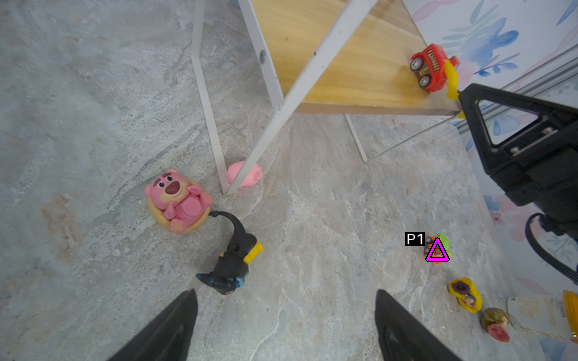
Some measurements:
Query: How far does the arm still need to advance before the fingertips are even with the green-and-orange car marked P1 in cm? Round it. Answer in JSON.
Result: {"value_cm": 23}
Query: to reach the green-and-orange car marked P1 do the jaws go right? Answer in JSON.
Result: {"value": true}
